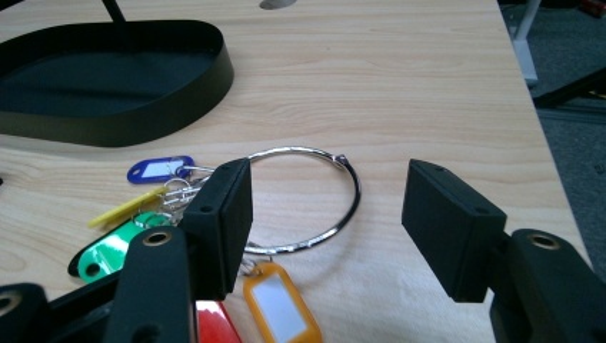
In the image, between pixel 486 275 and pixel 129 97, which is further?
pixel 129 97

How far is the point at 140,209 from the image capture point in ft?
0.584

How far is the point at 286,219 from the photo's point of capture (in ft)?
0.555

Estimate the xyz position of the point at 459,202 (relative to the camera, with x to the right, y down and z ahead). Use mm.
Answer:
(39, 7, 77)

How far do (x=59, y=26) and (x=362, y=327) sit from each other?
445mm

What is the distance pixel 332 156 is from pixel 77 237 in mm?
158

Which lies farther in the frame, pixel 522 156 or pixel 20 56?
pixel 20 56

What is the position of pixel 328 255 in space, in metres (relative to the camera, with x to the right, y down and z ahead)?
(0.013, 0.041, 0.152)

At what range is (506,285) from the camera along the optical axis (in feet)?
0.222

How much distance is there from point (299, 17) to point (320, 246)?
0.290 metres

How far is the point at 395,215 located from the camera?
0.532 feet

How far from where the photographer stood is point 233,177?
0.092 m

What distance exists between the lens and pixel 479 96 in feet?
0.717

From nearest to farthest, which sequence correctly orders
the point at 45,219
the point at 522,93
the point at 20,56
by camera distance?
the point at 45,219
the point at 522,93
the point at 20,56

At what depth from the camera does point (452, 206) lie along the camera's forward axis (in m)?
0.078

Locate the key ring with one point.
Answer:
[308, 199]

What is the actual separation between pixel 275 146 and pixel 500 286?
16.1cm

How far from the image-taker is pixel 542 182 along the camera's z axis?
0.164 meters
